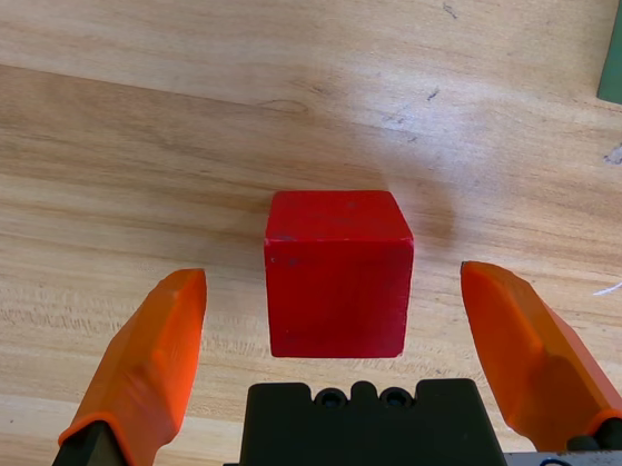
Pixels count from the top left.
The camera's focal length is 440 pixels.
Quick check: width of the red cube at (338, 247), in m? 0.039 m
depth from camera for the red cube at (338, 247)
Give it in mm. 114 mm
